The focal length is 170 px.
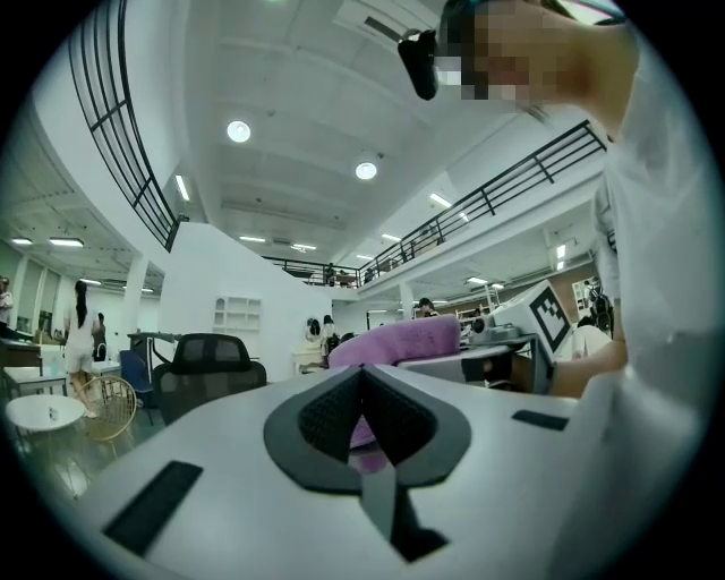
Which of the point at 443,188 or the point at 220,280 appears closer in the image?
the point at 220,280

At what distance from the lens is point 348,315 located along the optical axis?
21.391 feet

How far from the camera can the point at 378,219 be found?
6.133 meters

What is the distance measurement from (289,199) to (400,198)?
151.67 inches

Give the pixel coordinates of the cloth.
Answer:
[397,339]

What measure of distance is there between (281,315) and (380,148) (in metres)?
4.767

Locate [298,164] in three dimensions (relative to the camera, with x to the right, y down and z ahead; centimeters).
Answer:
(-178.5, -348.2, 425.0)

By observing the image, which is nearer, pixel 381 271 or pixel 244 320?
pixel 244 320

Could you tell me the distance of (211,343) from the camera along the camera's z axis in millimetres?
558

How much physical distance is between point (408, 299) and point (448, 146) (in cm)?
398.6

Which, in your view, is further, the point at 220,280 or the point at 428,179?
the point at 428,179

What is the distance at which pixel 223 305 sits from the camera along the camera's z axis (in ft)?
8.904

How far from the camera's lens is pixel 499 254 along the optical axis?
2.826m

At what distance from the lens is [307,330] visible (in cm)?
359.2

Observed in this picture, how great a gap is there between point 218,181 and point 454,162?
6.952m

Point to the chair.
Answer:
(209,370)

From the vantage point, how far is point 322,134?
11.309 feet

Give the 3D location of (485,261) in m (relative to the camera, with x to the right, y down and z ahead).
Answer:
(2.716, -0.481, 3.174)

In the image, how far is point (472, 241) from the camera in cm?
271.5
